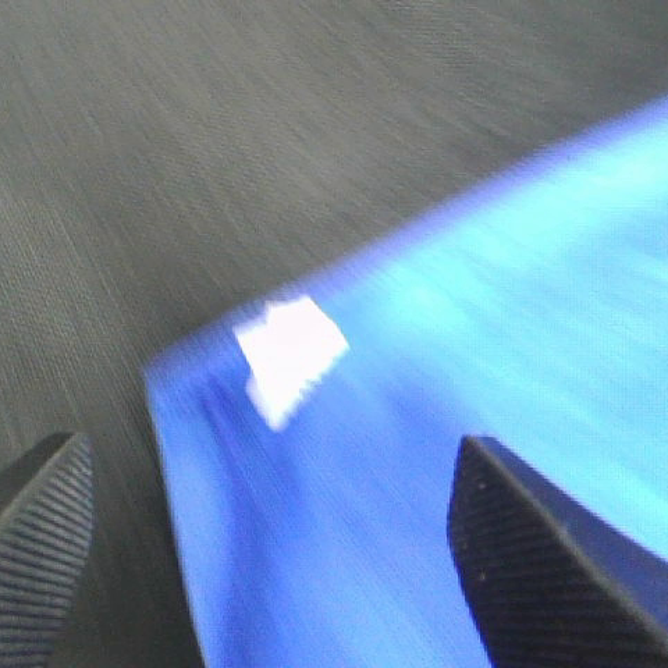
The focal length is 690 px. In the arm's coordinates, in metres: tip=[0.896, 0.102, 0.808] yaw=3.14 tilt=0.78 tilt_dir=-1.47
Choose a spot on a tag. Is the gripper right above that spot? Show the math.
Tag: pixel (288, 355)
Going straight down, the gripper lands at: (291, 524)
Error right in the picture ≈ -0.001 m
Error up in the picture ≈ 0.047 m
Picture right, in the arm's axes = (cos(yaw), sin(yaw)) = (cos(3.14), sin(3.14)) = (-1.000, 0.002)
Picture up, in the arm's axes = (-sin(yaw), cos(yaw)) = (-0.002, -1.000)
Move = error right × picture right + error up × picture up = -0.001 × (-1.000, 0.002) + 0.047 × (-0.002, -1.000) = (0.001, -0.047) m
Goal = tip + move = (0.896, 0.102) + (0.001, -0.047) = (0.897, 0.055) m
Distance to move = √(0.001² + (-0.047)²) = 0.047 m
Lined up (within 0.02 m)? 0.047 ≥ 0.02, so no
